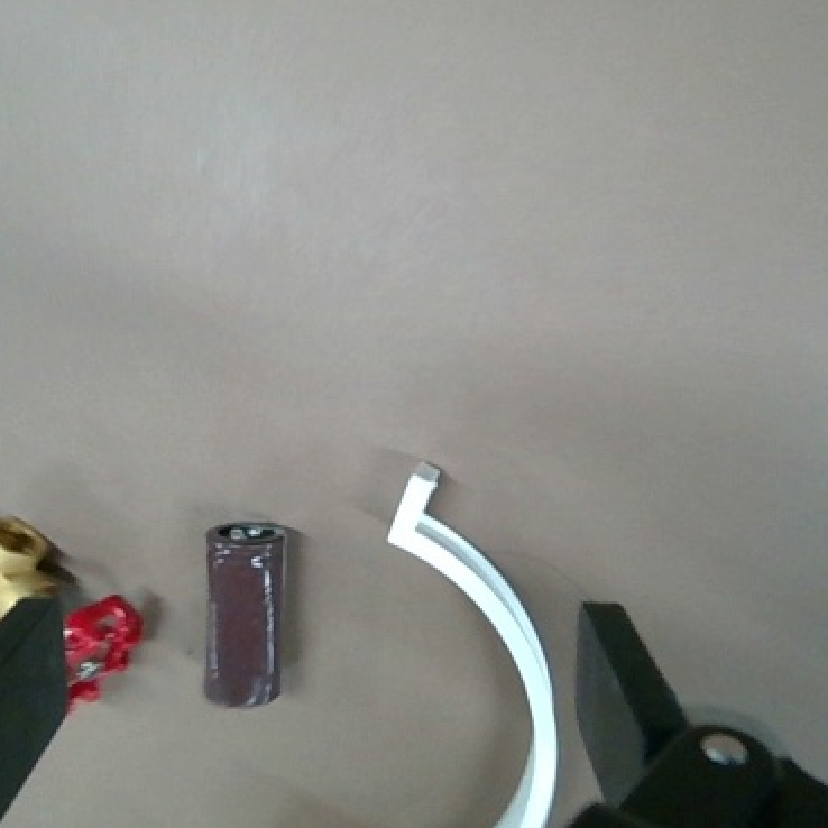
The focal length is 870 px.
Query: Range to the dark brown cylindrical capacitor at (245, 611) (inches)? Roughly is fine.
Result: Roughly 12 in from the viewpoint.
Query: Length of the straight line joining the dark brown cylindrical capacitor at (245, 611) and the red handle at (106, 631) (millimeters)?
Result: The distance is about 53 mm.
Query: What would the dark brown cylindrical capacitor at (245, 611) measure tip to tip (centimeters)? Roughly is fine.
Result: I'd put the dark brown cylindrical capacitor at (245, 611) at 6 cm.
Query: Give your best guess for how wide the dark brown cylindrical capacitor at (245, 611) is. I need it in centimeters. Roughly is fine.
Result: roughly 3 cm
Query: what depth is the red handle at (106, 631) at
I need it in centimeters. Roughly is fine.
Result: Around 31 cm.
